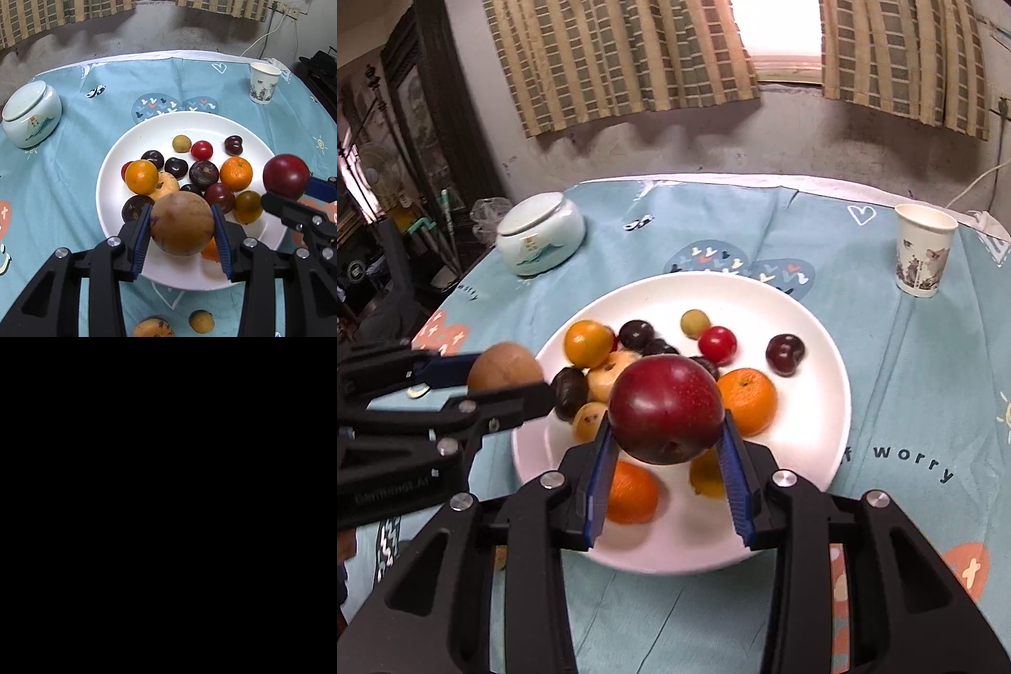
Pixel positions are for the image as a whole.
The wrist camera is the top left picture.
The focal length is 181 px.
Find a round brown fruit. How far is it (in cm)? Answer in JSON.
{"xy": [182, 223], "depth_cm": 9.4}
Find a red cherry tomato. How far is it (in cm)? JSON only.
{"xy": [202, 149], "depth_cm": 24.9}
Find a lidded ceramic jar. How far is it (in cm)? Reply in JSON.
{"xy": [32, 114], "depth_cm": 21.7}
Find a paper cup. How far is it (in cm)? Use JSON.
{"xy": [264, 83], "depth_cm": 32.6}
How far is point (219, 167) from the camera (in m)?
0.263
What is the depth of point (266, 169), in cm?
12.5
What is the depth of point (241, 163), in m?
0.225
